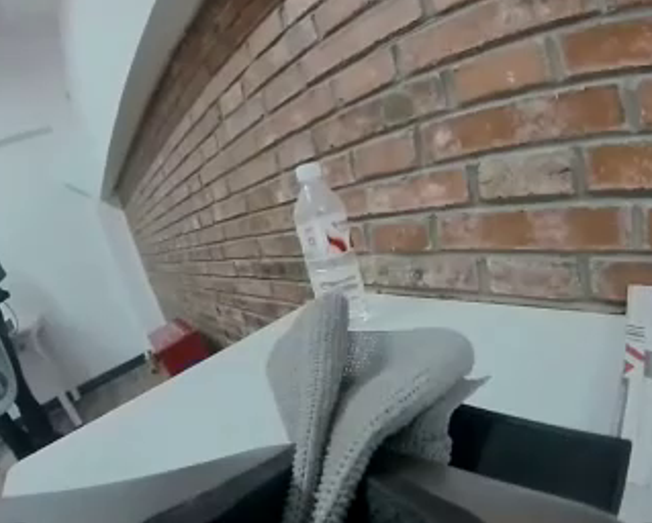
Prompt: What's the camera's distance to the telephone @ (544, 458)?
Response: 0.07 m

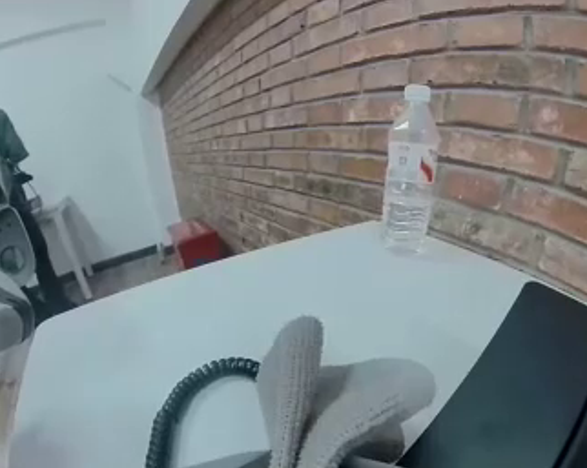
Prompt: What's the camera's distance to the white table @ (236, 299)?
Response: 0.30 m

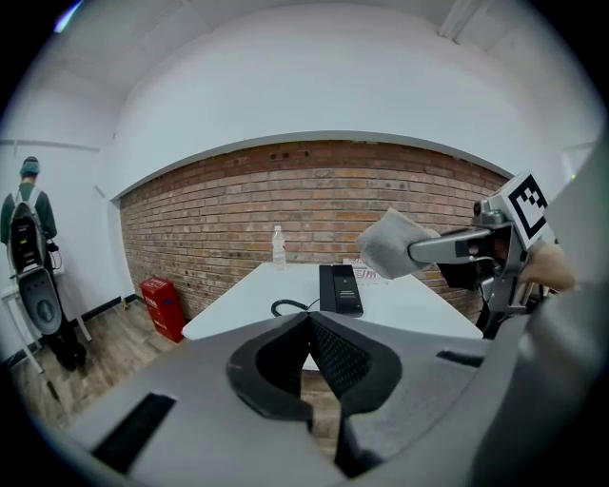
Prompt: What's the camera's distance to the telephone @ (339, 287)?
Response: 0.43 m

